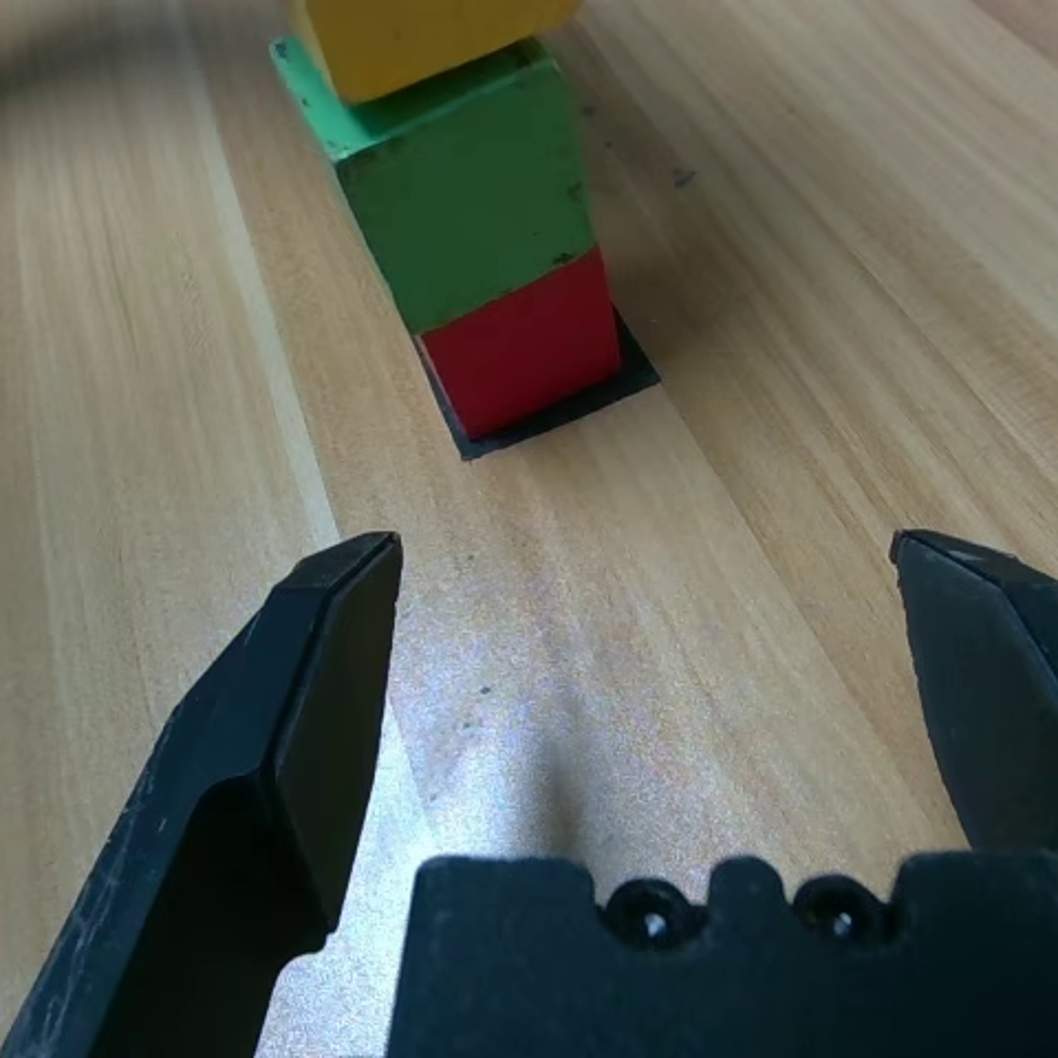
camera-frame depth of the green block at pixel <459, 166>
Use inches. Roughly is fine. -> 6 inches
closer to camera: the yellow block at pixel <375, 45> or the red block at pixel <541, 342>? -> the yellow block
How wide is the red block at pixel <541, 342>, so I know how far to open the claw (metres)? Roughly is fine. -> 0.04 metres
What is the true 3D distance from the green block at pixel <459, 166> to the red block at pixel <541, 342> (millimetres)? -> 47 millimetres
